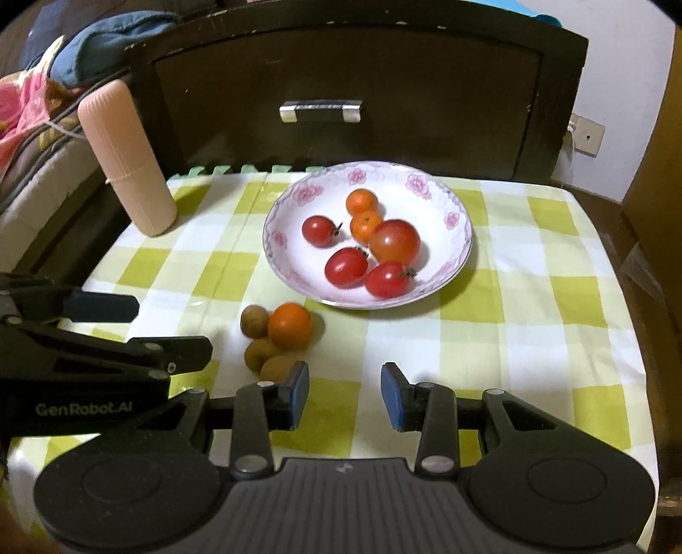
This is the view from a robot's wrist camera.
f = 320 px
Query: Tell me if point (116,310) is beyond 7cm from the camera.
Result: Yes
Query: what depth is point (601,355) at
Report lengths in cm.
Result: About 19.9cm.
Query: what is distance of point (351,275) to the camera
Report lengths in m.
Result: Approximately 0.243m.
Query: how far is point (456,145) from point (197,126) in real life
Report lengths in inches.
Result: It's about 12.8in.
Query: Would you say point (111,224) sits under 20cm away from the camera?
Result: No
